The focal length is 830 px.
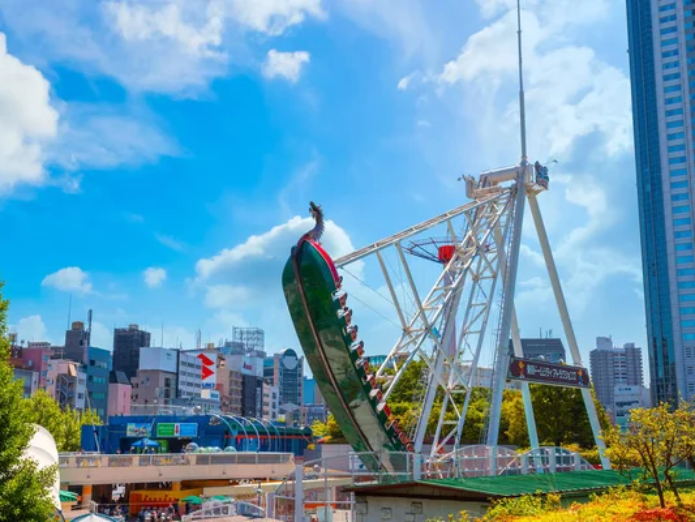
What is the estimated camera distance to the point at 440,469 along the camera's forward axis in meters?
33.4

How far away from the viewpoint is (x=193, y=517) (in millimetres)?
34748

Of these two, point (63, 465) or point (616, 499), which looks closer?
point (616, 499)

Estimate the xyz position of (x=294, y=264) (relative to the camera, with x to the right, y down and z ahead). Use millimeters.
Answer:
(-2043, 126, 31684)

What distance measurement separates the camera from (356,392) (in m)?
32.6

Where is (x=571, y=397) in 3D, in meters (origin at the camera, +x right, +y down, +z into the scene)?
(18.20, 11.06, 67.50)

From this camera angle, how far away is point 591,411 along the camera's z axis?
47237 mm

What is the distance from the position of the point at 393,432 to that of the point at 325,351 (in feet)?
15.9

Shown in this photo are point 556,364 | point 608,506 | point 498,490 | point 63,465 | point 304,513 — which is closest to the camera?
point 608,506

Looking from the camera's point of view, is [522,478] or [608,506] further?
[522,478]

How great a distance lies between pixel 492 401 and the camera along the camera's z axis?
39478 millimetres

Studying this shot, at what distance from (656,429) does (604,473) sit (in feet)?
40.4

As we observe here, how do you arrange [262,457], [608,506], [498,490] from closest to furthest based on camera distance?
1. [608,506]
2. [498,490]
3. [262,457]

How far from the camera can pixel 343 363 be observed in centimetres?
3197

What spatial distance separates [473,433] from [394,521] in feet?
151

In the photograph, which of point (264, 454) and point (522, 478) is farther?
point (264, 454)

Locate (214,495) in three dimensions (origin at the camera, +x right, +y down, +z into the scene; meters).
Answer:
(-8.53, 15.01, 53.10)

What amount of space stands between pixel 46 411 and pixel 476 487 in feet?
186

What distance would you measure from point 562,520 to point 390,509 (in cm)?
1048

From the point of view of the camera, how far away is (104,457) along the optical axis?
55804 mm

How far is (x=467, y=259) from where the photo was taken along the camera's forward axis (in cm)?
4344

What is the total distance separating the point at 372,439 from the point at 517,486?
8.90 meters

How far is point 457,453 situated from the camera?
34.0 m
